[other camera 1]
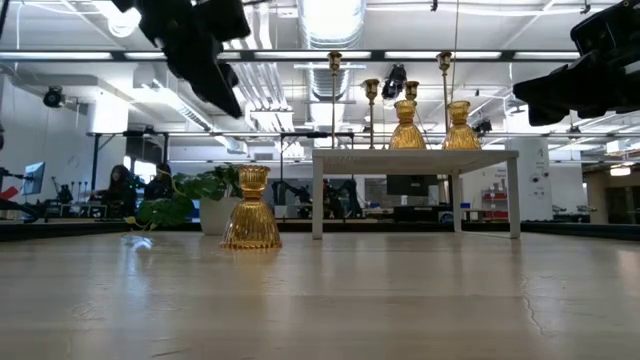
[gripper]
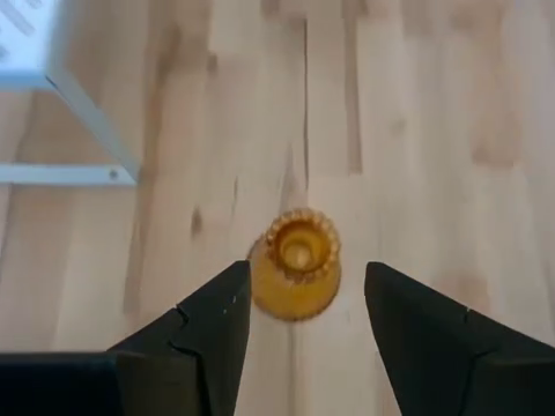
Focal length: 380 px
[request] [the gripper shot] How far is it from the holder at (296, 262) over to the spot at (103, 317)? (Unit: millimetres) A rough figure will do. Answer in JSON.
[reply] {"answer_mm": 157}
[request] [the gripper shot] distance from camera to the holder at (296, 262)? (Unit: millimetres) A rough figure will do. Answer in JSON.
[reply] {"answer_mm": 190}
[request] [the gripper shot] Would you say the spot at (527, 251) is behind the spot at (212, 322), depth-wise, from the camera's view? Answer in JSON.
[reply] {"answer": true}
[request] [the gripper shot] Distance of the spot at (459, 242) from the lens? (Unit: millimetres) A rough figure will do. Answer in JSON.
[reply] {"answer_mm": 285}
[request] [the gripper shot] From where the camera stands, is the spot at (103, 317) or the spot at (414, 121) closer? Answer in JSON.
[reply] {"answer": "spot at (103, 317)"}
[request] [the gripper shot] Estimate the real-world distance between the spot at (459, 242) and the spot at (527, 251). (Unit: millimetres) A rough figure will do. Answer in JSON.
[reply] {"answer_mm": 53}
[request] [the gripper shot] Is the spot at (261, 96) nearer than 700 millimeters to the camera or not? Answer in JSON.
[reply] {"answer": true}
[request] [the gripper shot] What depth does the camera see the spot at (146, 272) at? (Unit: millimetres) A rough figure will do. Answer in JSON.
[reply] {"answer_mm": 272}
